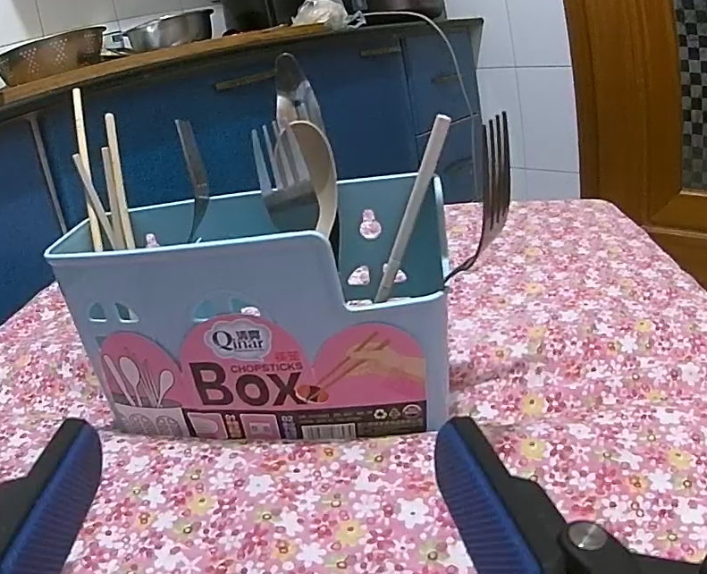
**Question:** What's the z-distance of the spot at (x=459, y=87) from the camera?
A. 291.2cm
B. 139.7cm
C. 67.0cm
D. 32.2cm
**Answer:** B

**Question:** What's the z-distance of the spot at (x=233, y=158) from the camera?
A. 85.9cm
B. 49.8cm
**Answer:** A

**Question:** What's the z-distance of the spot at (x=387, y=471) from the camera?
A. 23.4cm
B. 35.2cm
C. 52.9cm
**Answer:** A

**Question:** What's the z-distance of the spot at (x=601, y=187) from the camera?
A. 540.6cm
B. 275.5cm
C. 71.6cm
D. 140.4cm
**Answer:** D

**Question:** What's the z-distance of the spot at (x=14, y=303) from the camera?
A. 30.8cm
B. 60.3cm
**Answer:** B

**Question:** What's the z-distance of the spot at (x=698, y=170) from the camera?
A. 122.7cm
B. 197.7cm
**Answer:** A

